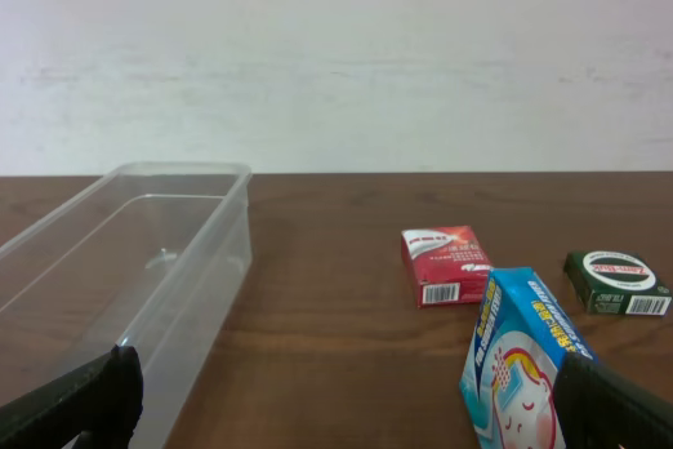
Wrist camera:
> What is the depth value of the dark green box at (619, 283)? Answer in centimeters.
34.3 cm or so.
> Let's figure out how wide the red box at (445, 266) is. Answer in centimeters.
Maybe 7.1 cm.
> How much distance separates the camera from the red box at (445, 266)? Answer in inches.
Its depth is about 14.0 in.
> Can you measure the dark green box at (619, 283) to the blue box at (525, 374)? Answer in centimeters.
About 20.1 cm.
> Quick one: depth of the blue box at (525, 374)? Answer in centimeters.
Depth: 20.0 cm.
